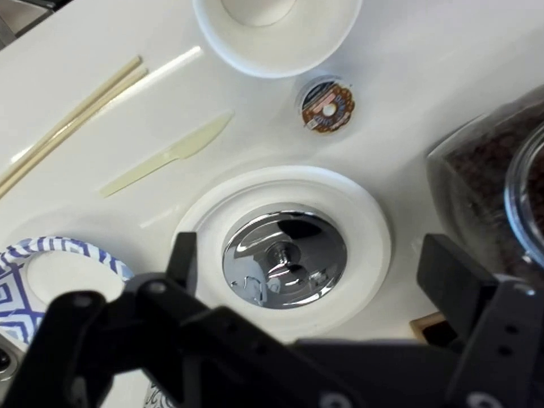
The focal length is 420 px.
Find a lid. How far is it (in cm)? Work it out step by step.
Location: (285, 253)
Endpoints: (223, 256), (346, 256)
Size in the image = 346 − 223 = 123 px
Physical size ≈ 12.8 cm
Distance from the camera = focal length × physical size / size in the image = 420 × 12.8 / 123 = 43.7 cm
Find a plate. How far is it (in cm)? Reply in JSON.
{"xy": [20, 289], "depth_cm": 43.2}
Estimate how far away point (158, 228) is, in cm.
41.8
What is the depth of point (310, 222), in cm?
41.3
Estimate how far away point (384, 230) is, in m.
0.404
